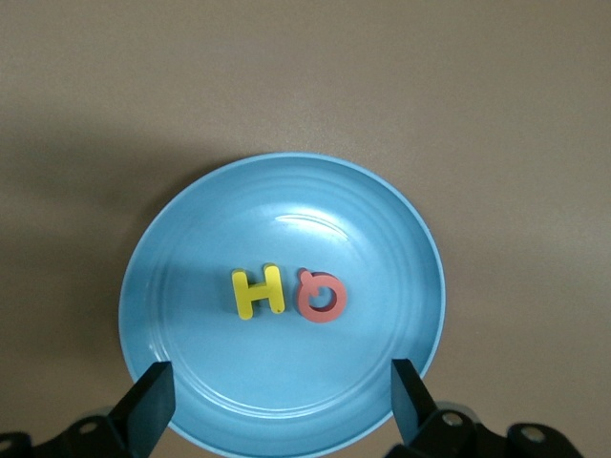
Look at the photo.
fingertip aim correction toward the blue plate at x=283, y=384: Left by 0.5 cm; down by 5.4 cm
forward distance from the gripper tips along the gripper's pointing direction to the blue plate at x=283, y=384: 7.9 cm
